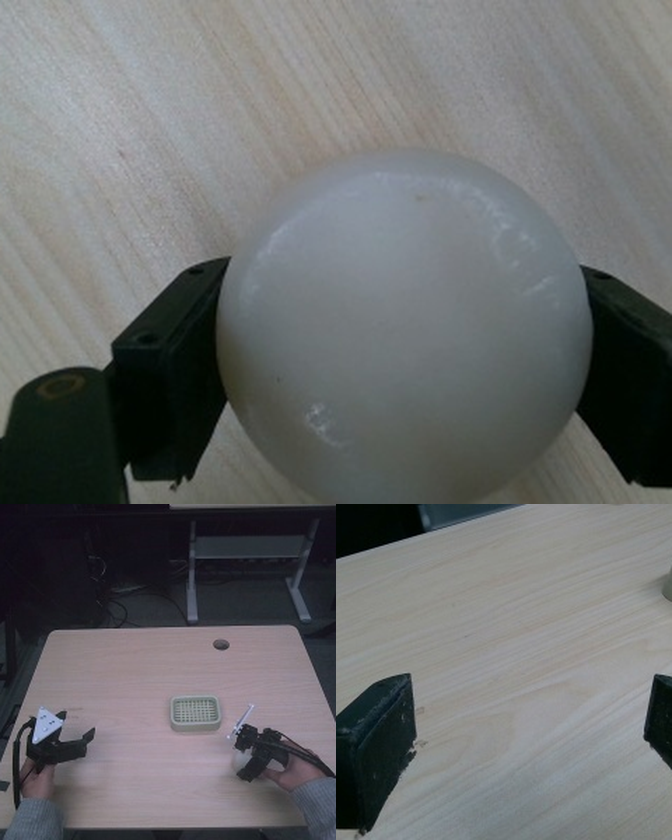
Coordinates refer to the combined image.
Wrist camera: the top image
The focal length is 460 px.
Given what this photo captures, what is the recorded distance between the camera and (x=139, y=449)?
0.069 meters

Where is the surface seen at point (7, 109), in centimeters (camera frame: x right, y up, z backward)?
(-7.5, 3.2, -10.5)

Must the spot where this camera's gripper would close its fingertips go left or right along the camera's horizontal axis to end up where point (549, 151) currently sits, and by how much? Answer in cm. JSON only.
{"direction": "right", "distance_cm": 3.8}

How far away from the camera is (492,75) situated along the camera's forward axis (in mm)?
103

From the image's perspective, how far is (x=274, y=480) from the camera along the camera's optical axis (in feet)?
0.379

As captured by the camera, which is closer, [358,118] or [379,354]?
[379,354]

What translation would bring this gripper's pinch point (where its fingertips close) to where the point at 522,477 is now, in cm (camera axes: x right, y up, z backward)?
(3.6, -5.1, -0.3)

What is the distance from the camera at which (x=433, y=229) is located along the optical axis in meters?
0.068

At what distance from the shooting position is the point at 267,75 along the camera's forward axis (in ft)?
0.340

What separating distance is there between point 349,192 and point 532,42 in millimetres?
66

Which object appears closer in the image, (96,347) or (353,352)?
(353,352)

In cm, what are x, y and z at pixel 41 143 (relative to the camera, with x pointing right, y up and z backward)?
(-6.8, 2.5, -10.6)

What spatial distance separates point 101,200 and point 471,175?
8.4 cm

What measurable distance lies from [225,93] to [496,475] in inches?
3.69

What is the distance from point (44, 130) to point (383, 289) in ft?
0.293

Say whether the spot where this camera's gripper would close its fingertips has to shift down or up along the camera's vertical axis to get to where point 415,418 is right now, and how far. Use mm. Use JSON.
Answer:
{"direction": "down", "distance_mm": 19}

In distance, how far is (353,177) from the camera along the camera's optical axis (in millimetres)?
70

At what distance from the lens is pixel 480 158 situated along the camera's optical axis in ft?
0.345

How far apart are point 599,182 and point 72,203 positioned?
0.124m

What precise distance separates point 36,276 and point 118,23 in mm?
62

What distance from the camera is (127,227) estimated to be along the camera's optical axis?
10.8 centimetres

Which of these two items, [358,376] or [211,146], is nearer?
[358,376]

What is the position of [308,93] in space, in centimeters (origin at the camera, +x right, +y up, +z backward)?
(-0.6, 3.6, -10.4)

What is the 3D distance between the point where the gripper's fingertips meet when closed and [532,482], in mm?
65

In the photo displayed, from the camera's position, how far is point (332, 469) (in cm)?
7.2
